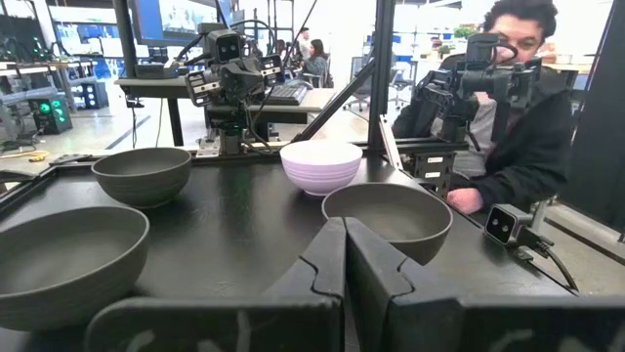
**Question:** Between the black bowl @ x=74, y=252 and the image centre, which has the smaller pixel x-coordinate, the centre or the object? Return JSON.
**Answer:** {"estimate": "the object"}

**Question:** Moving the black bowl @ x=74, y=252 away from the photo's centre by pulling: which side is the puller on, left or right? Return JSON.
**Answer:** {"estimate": "left"}

